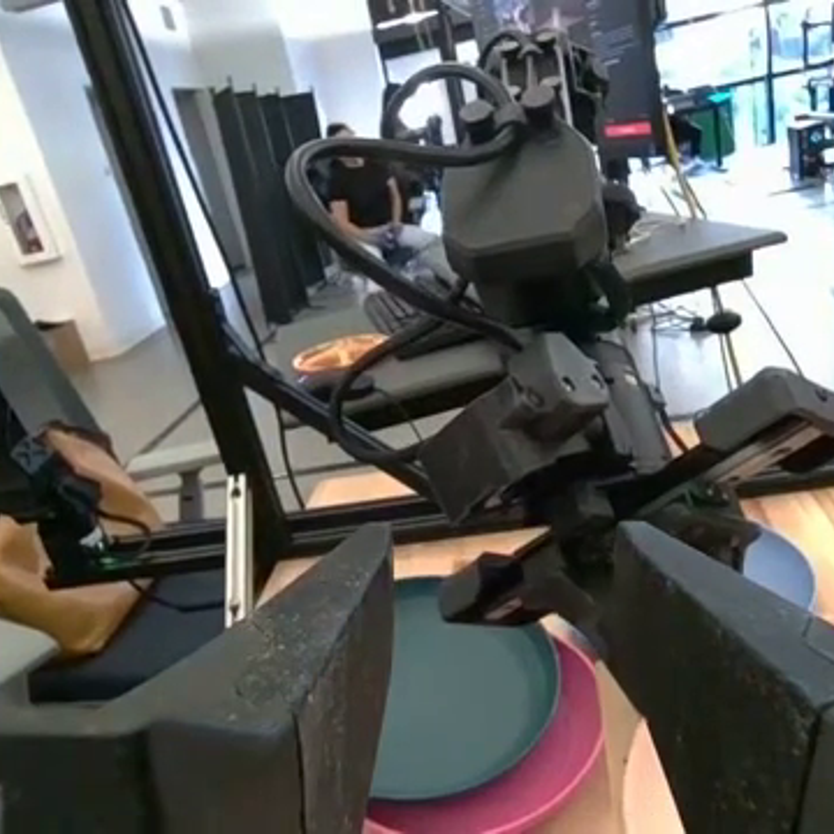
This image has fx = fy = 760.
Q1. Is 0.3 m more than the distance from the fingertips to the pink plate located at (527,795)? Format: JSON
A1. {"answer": false}

